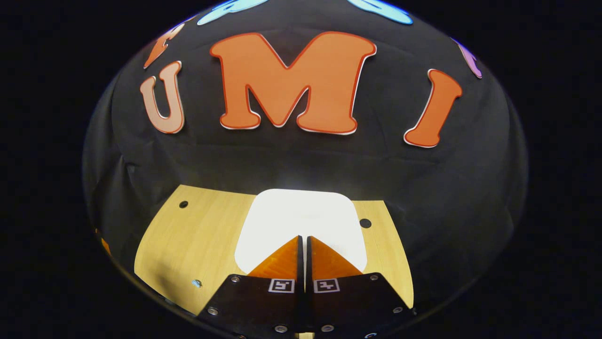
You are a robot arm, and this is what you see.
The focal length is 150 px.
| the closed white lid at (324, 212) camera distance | 11.6 inches. |
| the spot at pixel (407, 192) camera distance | 21.3 inches. |
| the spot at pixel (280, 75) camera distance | 10.0 inches. |
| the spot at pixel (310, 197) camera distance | 12.1 inches. |
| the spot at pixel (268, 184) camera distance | 22.5 inches. |
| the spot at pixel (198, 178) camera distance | 23.0 inches. |
